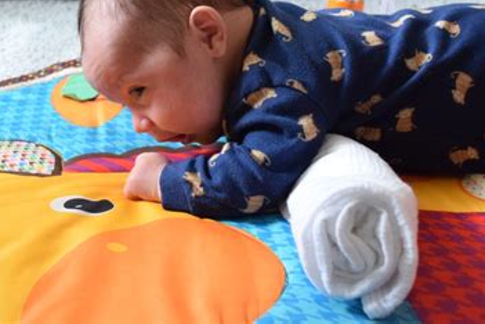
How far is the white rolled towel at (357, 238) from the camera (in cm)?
56.5
